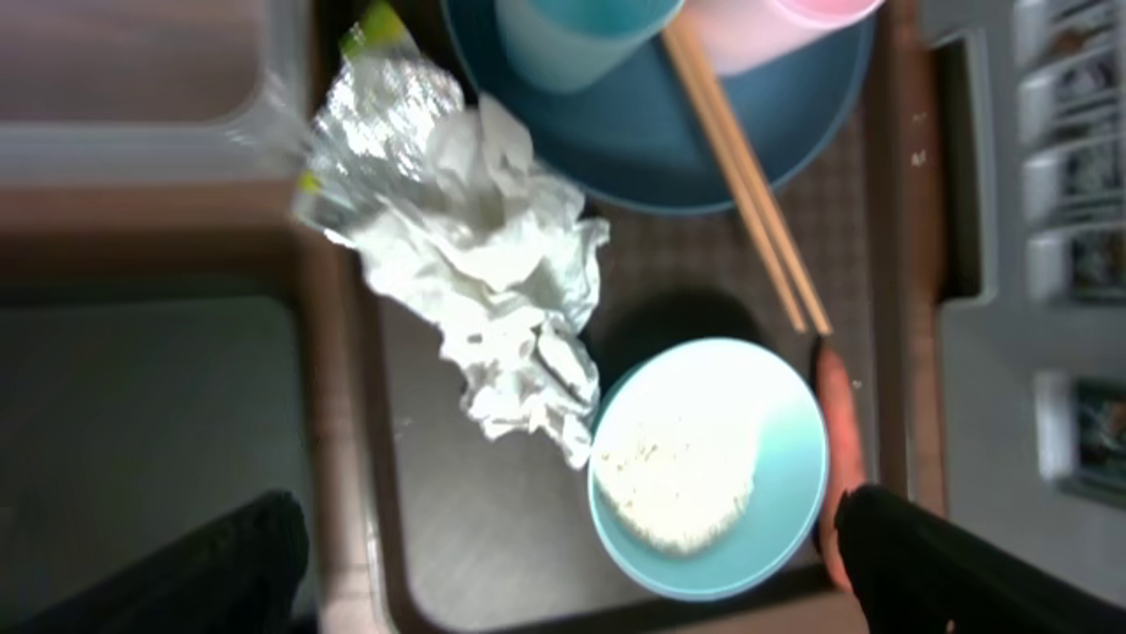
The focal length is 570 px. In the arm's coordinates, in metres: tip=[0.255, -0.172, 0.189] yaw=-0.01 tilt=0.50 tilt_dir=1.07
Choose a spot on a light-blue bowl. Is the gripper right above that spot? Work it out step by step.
Light-blue bowl: pixel (716, 372)
Where the gripper would land: (471, 387)
Offset right in the picture: about 0.119 m
Offset up in the picture: about 0.005 m
Picture right, in the arm's axes = (cos(yaw), sin(yaw)) = (cos(-0.01), sin(-0.01)) = (1.000, -0.010)
Picture up, in the arm's axes = (-sin(yaw), cos(yaw)) = (0.010, 1.000)
Move = offset right * picture right + offset up * picture up = 0.119 * (1.000, -0.010) + 0.005 * (0.010, 1.000) = (0.119, 0.004) m
New position = tip + move = (0.255, -0.172) + (0.119, 0.004) = (0.374, -0.168) m
Length of the move = sqrt(0.119^2 + 0.004^2) = 0.119 m
Lined up (within 0.02 m)? 0.119 >= 0.02, so no
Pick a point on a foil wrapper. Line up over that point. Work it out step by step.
Foil wrapper: pixel (428, 187)
Where the gripper would land: (471, 387)
Offset right in the picture: about -0.020 m
Offset up in the picture: about 0.088 m
Picture right, in the arm's axes = (cos(yaw), sin(yaw)) = (cos(-0.01), sin(-0.01)) = (1.000, -0.010)
Picture up, in the arm's axes = (-sin(yaw), cos(yaw)) = (0.010, 1.000)
Move = offset right * picture right + offset up * picture up = -0.020 * (1.000, -0.010) + 0.088 * (0.010, 1.000) = (-0.019, 0.088) m
New position = tip + move = (0.255, -0.172) + (-0.019, 0.088) = (0.236, -0.084) m
Length of the move = sqrt((-0.019)^2 + 0.088^2) = 0.090 m
Lined up before the move (within 0.02 m)? 0.090 >= 0.02, so no
